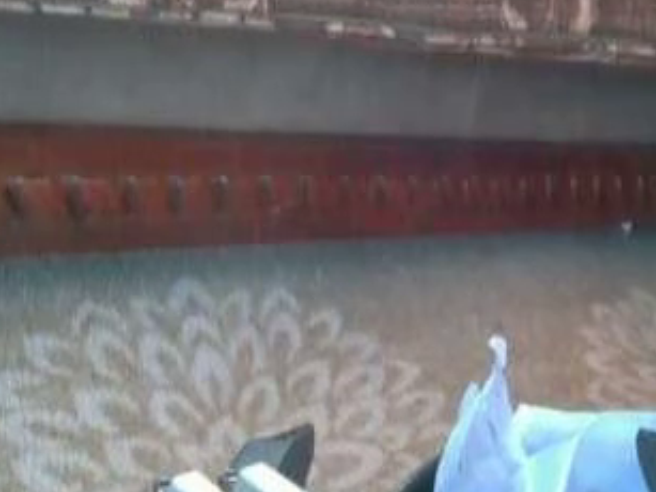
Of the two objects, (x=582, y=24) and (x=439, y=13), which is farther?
(x=582, y=24)

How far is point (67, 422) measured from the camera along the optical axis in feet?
1.990

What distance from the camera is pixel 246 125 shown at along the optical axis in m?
0.647

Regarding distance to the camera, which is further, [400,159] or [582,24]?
[400,159]

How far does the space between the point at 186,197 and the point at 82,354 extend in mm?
144

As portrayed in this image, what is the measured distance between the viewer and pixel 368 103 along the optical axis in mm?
679

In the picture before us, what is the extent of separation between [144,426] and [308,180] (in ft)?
0.706

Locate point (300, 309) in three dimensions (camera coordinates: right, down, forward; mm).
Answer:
(-26, 50, 768)

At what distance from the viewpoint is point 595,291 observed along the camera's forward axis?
2.993ft

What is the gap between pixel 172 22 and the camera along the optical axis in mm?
512

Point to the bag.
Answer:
[545,463]

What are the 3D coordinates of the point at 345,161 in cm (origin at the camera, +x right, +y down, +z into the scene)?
(1.9, -6.2, 68.5)

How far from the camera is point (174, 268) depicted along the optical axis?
77.5 centimetres

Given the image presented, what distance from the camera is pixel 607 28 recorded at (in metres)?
0.625

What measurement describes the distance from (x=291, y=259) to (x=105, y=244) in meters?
0.250

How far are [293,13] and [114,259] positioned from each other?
13.32 inches

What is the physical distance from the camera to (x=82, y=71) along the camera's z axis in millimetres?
575

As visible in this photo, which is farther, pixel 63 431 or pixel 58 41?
pixel 63 431
